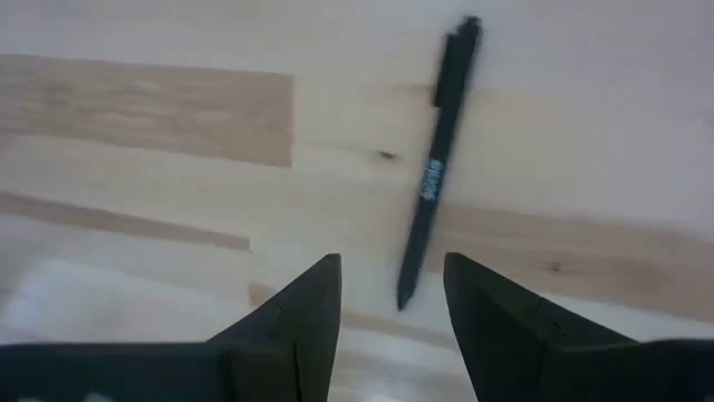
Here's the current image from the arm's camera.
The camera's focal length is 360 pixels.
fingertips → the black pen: 99 mm
